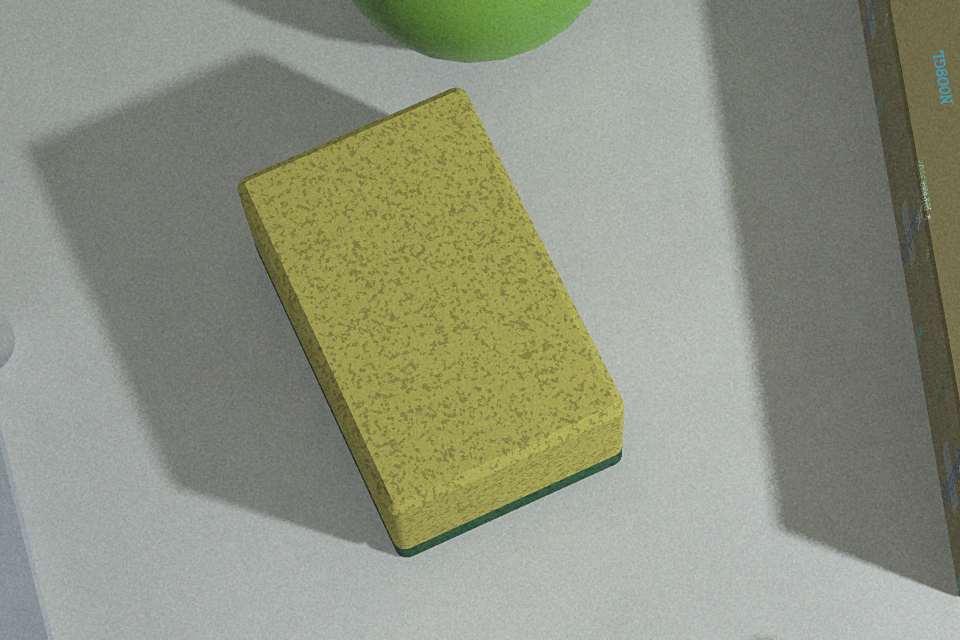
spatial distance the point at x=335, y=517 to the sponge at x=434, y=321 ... 55 mm.
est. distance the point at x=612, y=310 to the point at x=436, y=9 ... 80 mm.
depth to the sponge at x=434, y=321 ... 550 mm.
